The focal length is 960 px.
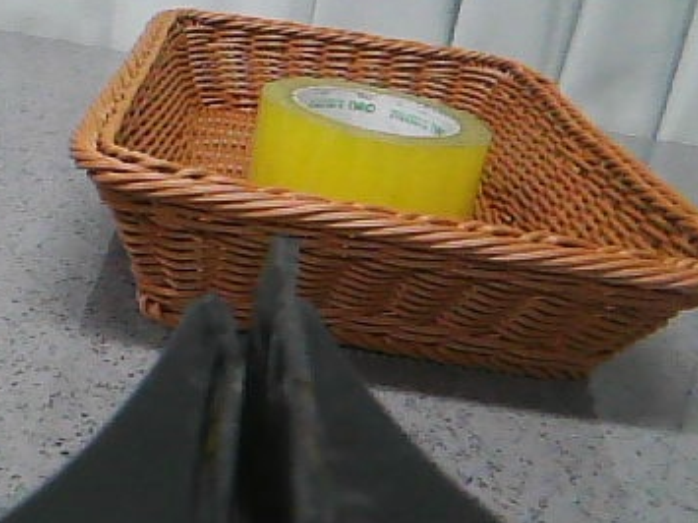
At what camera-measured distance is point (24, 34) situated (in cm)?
74.7

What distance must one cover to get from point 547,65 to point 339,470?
76.3 centimetres

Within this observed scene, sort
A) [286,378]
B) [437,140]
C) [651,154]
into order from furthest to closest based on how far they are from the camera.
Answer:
[651,154] > [437,140] > [286,378]

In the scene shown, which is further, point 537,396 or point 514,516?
point 537,396

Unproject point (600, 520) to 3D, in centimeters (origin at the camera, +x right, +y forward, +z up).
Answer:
(7.4, 31.0, -7.6)

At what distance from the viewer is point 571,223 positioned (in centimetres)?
45.6

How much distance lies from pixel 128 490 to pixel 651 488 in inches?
11.35

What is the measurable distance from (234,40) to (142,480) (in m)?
0.56

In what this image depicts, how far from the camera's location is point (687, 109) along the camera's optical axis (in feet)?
2.72

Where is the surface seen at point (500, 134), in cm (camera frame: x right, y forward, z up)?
(9.0, 58.2, 7.6)

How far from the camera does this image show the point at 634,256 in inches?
13.05

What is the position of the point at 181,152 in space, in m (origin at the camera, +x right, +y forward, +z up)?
(-0.088, 0.500, 0.057)

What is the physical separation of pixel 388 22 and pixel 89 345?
0.50 meters

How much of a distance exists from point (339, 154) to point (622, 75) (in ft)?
1.56

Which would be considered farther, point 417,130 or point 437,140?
point 417,130

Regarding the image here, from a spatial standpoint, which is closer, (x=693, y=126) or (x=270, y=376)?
(x=270, y=376)

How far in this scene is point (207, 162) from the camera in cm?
51.3

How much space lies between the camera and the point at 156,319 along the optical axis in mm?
358

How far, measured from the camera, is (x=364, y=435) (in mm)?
84

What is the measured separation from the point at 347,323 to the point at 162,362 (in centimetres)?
25.7

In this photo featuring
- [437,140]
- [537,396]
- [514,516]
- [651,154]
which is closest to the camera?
[514,516]

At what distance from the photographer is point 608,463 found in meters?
0.34

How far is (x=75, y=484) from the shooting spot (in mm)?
74
